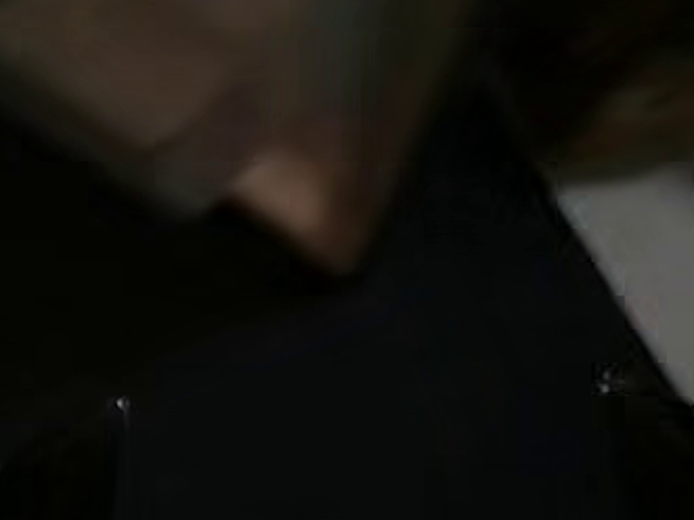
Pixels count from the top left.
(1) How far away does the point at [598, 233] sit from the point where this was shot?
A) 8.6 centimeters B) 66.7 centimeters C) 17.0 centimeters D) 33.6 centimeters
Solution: B)
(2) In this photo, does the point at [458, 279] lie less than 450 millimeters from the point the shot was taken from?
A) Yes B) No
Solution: B)
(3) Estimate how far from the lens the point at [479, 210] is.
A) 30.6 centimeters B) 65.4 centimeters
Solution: B)
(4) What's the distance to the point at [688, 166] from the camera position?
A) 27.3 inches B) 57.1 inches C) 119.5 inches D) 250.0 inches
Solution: A)
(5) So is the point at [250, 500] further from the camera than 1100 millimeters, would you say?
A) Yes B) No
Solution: B)
